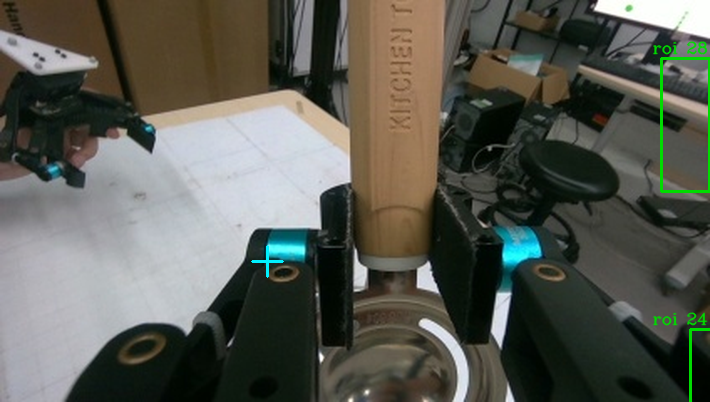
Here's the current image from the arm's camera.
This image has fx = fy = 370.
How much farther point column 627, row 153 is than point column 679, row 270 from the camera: 0.98 metres.
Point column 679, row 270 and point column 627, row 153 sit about 1.26 metres from each other.
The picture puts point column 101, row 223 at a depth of 0.47 metres.
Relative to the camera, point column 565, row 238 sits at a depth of 1.47 metres.
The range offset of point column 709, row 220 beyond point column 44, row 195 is 1.28 metres.
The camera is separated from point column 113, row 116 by 0.43 metres.
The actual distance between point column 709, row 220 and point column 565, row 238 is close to 0.94 metres.
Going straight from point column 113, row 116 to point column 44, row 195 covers 0.18 metres.
